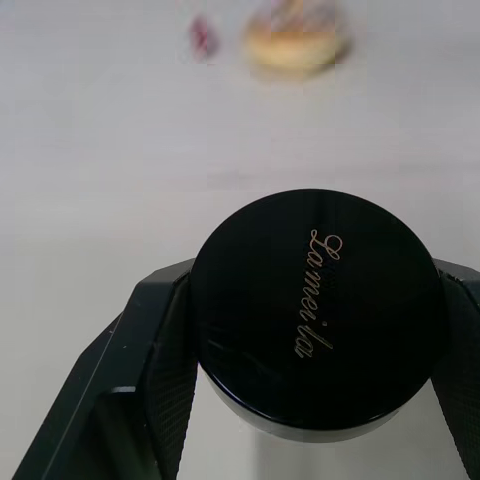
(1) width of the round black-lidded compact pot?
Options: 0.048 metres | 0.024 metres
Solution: 0.048 metres
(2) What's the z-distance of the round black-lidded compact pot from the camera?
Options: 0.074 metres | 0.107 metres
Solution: 0.074 metres
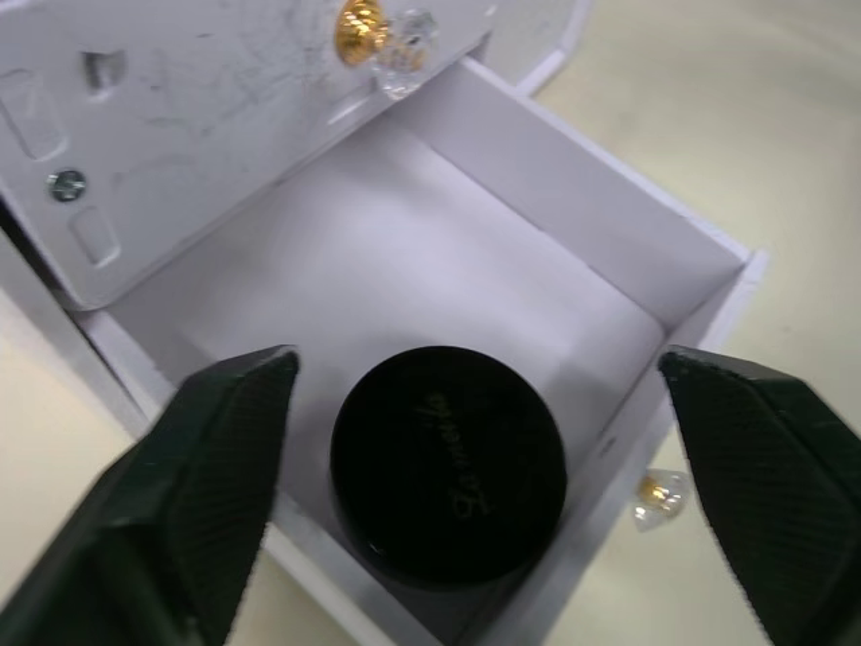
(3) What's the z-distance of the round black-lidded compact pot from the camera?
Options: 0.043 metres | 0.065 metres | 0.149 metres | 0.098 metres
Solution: 0.098 metres
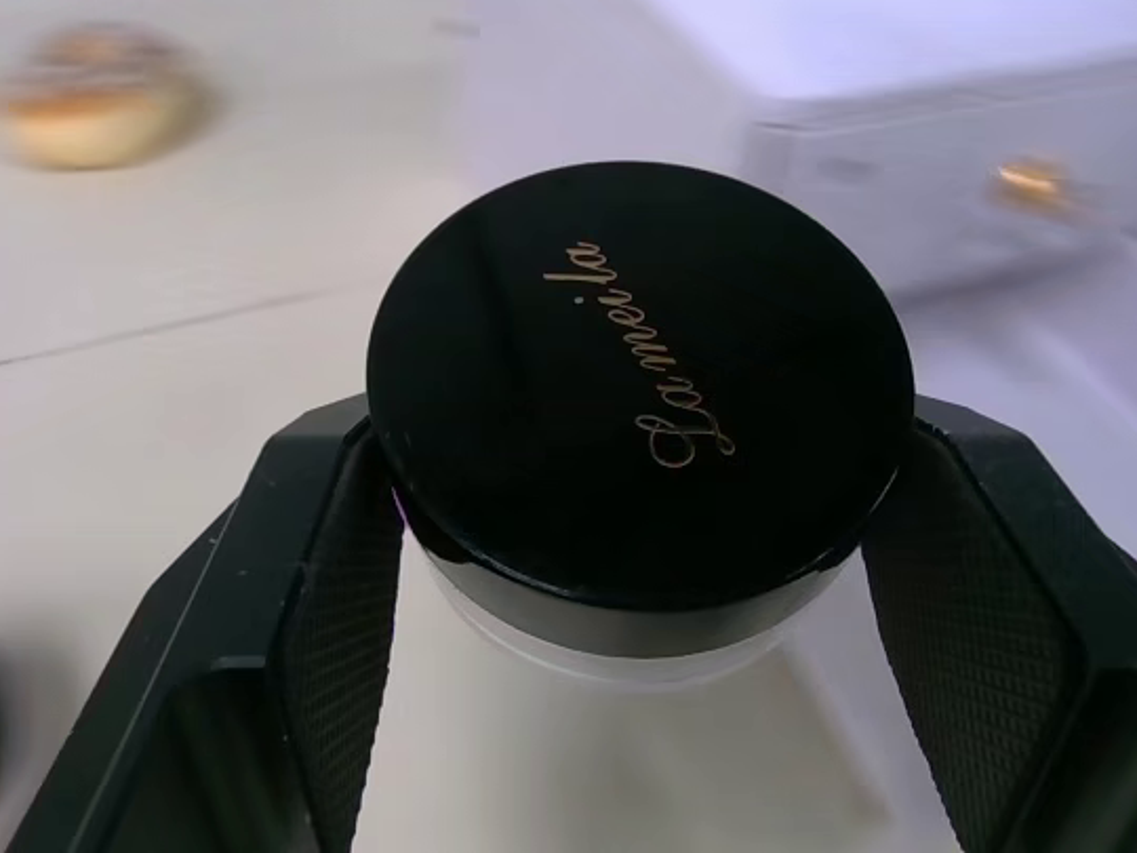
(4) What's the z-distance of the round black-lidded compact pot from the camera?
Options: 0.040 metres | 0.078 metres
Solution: 0.078 metres
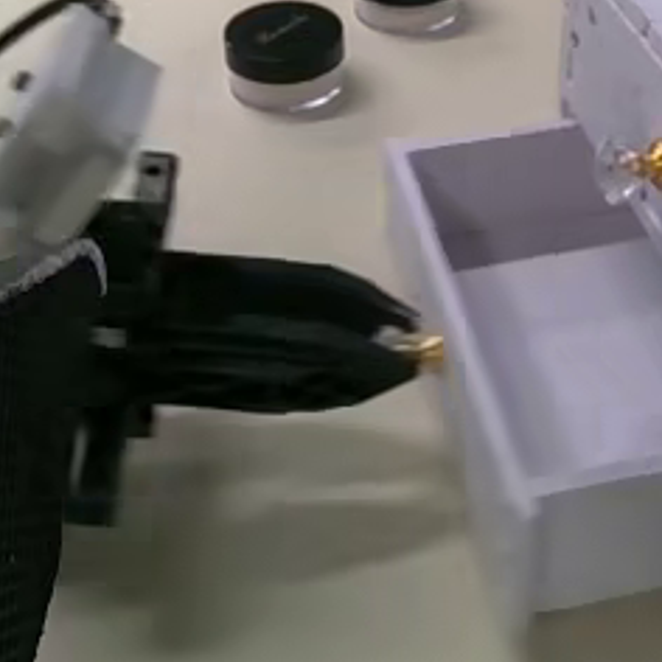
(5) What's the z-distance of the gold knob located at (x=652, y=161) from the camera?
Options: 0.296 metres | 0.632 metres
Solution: 0.296 metres
